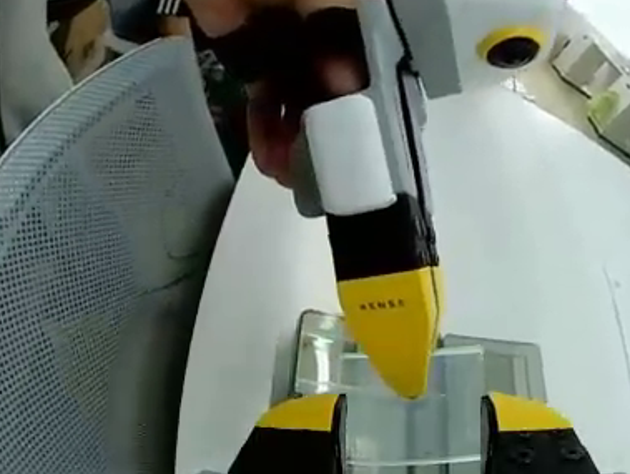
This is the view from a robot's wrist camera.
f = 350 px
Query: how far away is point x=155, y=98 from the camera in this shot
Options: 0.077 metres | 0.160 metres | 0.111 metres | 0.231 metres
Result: 0.231 metres
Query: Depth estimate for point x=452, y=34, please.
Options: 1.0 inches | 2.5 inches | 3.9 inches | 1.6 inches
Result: 3.9 inches
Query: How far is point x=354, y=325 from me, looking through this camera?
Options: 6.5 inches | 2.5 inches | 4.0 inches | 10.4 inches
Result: 4.0 inches
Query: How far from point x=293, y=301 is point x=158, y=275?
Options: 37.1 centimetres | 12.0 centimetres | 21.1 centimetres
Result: 12.0 centimetres
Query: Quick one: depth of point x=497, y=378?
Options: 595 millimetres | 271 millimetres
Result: 271 millimetres
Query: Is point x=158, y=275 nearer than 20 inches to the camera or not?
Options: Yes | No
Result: Yes
